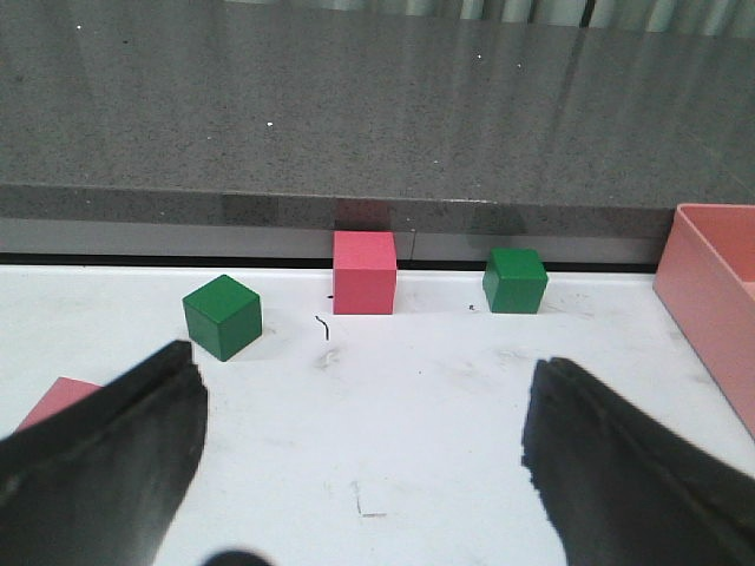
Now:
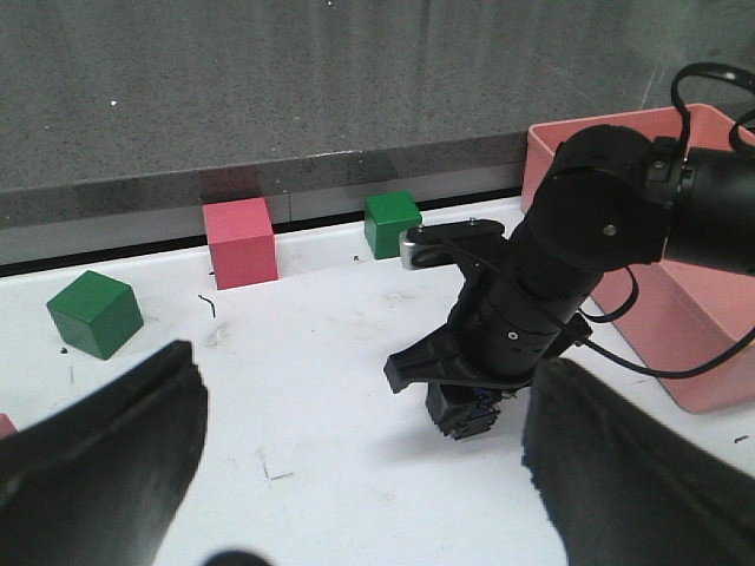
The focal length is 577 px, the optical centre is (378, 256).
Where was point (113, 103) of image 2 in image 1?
[270, 124]
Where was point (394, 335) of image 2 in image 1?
[502, 394]
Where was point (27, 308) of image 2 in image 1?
[163, 299]
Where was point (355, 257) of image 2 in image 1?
[470, 306]
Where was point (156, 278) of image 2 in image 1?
[280, 292]
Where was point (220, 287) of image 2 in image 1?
[336, 311]
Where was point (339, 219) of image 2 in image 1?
[460, 266]
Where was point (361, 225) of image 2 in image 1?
[481, 276]
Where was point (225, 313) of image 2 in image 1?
[338, 337]
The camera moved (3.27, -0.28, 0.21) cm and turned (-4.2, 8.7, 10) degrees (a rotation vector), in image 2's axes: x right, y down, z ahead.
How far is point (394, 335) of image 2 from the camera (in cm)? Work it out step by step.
Same point in image 1: (502, 394)
Lens distortion: small
With the camera's turn undone = (502, 394) rotated by (4.2, -8.7, -10) degrees = (429, 332)
Shift in x = 429 − 394 = 35 px
Pixels from centre = 429 − 378 = 51 px
Depth = (focal length × move right − pixels from centre × move ahead) ÷ shift = (577 × 3.27 − 51 × 0.21) ÷ 35 = (1886.79 − 10.71) ÷ 35 = 1876.08 ÷ 35 = 53.6 cm
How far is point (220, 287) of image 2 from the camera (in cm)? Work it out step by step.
Same point in image 1: (336, 311)
Lens distortion: small
With the camera's turn undone = (336, 311) rotated by (4.2, -8.7, -10) degrees = (254, 284)
Shift in x = 254 − 220 = 34 px
Pixels from centre = 254 − 378 = -124 px
Depth = (focal length × move right − pixels from centre × move ahead) ÷ shift = (577 × 3.27 − (-124) × 0.21) ÷ 34 = (1886.79 − (-26.04)) ÷ 34 = 1912.83 ÷ 34 = 56.3 cm
